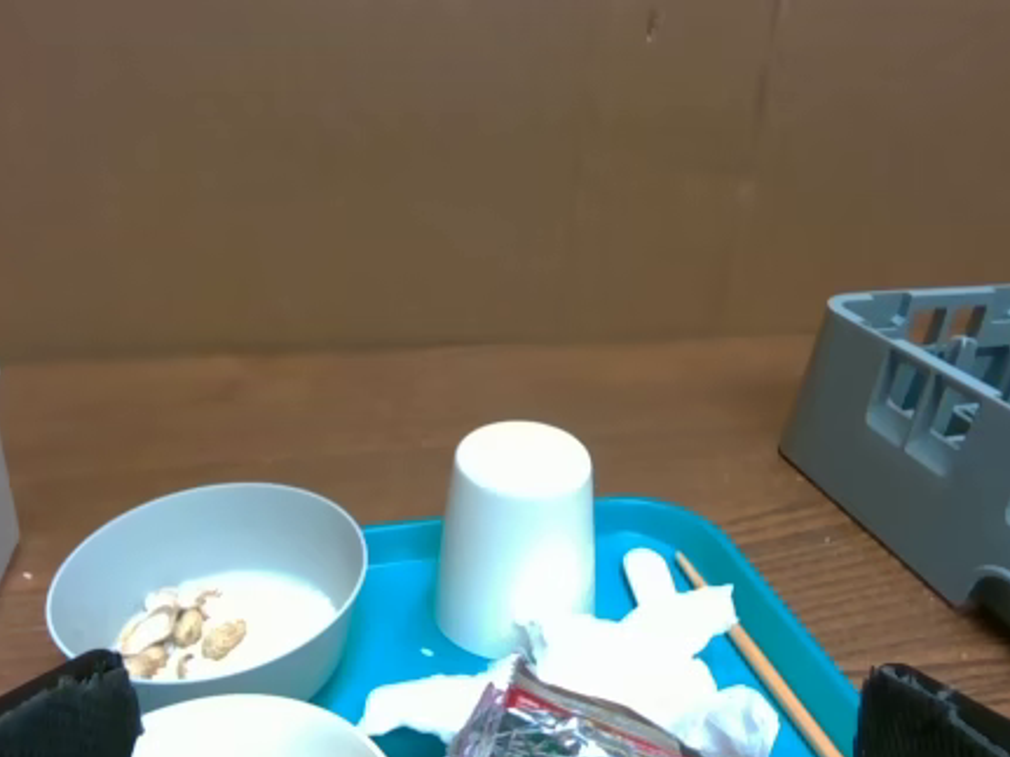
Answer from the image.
- Would the white cup at (521, 530) make it through a 3.4 in-wide passage? Return a boolean.
- True
- What's the real length of the white cup at (521, 530), longest dimension? A rough figure will do.
- 3 in.
